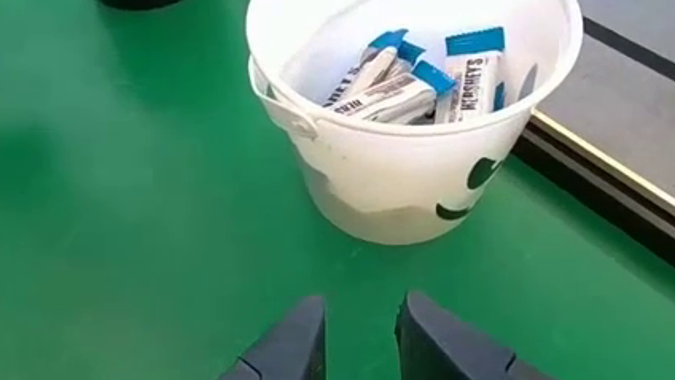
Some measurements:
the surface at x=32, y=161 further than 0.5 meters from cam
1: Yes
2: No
2
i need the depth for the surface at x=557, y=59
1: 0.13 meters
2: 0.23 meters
2
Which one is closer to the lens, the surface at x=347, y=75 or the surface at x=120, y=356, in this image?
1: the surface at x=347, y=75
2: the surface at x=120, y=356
2
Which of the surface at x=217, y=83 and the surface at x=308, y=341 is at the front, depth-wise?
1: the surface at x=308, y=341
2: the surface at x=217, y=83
1
